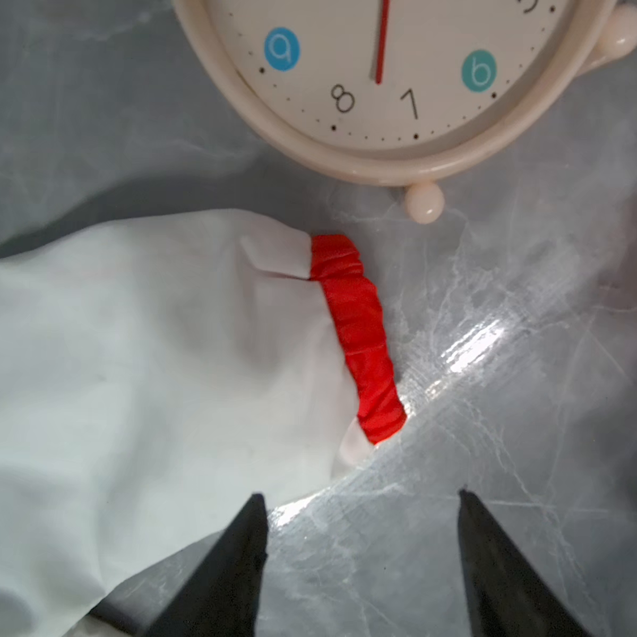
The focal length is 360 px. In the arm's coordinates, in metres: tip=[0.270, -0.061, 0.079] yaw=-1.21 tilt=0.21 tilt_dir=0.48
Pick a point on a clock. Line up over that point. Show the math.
Clock: at (406, 83)
Where the gripper would land: (350, 419)
Gap right in the image ≈ 0.016 m
Gap up in the image ≈ 0.108 m
Image right, in the arm's axes = (cos(yaw), sin(yaw)) = (cos(-1.21), sin(-1.21)) = (0.353, -0.936)
Image up, in the arm's axes = (-sin(yaw), cos(yaw)) = (0.936, 0.353)
Move = gap right × image right + gap up × image up = 0.016 × (0.353, -0.936) + 0.108 × (0.936, 0.353) = (0.107, 0.023) m
Target = tip + move = (0.270, -0.061) + (0.107, 0.023) = (0.377, -0.038) m
Distance to move = √(0.107² + 0.023²) = 0.109 m
Lined up before the move (within 0.02 m)? 0.109 ≥ 0.02, so no
